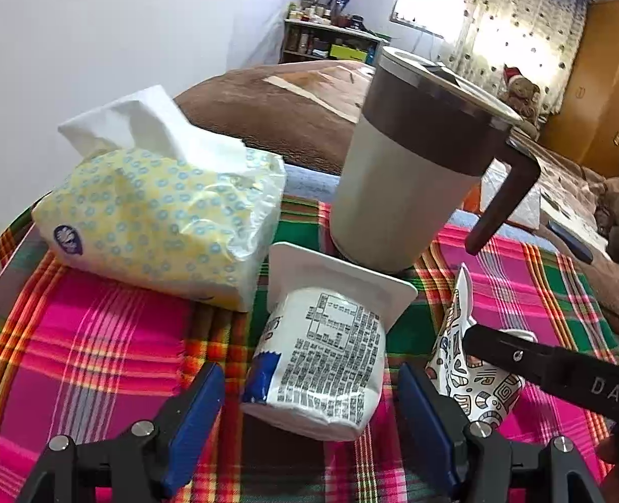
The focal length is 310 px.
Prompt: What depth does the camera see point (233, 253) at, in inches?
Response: 5.2 inches

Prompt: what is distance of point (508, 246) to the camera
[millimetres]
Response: 264 millimetres

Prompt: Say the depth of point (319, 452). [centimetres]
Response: 11.4 centimetres

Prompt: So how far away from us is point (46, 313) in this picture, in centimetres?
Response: 12.8 centimetres

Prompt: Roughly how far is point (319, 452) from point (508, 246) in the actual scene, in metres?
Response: 0.261 metres

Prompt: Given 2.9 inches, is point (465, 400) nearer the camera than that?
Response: no

